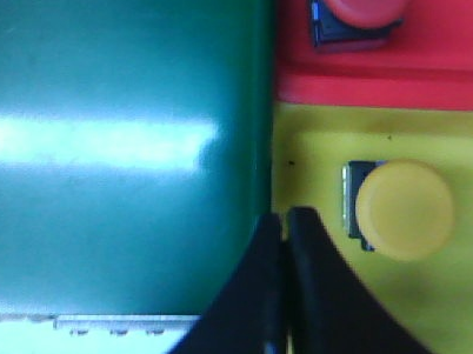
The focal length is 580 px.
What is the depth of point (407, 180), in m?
0.220
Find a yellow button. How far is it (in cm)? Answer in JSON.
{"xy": [405, 200], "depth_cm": 21.9}
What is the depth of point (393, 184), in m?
0.219
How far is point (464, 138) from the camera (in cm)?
29.5
